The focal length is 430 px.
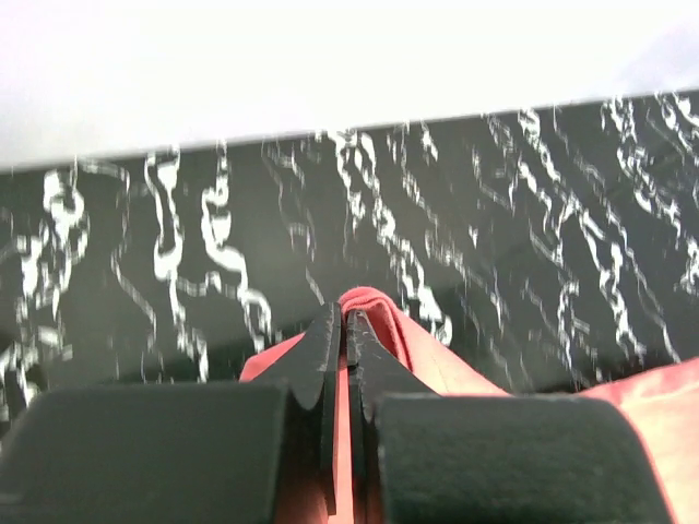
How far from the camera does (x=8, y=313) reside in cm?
27.9

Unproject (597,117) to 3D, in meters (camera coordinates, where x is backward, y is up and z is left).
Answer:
(-0.495, 0.175, -0.290)

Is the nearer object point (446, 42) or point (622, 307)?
point (446, 42)

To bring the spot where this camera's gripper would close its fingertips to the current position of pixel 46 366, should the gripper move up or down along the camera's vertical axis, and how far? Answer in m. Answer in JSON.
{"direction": "down", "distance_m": 0.046}

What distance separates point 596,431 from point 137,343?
1.017 ft

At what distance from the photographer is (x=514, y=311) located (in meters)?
0.37

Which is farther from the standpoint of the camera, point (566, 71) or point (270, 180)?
point (566, 71)

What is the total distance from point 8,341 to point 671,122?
709 mm

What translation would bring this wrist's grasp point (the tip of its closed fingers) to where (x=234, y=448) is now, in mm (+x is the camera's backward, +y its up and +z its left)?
(110, 3, 9)

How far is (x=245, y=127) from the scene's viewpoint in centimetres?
35.5

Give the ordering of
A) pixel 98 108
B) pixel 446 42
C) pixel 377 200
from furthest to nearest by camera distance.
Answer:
pixel 377 200 → pixel 446 42 → pixel 98 108

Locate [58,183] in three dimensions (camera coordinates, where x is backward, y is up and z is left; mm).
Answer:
(-317, 62, 220)

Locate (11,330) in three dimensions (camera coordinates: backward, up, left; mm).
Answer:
(-276, -42, 222)

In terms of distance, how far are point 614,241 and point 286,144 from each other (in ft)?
1.12

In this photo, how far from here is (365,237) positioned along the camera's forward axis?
1.192 ft

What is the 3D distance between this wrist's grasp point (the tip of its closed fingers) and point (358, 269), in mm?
203

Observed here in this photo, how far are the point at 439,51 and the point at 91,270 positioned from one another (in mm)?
314

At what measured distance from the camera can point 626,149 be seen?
19.19 inches

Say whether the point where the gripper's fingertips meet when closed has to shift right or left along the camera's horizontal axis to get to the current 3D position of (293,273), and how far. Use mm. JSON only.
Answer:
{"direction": "left", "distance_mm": 44}

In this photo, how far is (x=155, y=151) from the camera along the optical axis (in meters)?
0.34

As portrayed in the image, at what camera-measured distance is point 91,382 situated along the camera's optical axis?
0.28 meters

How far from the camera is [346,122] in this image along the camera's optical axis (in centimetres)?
39.3

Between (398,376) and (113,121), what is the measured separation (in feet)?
1.01

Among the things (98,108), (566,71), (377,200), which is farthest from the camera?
(566,71)

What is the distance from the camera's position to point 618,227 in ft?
1.44

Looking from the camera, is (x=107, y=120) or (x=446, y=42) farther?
(x=446, y=42)

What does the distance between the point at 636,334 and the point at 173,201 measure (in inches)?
16.85
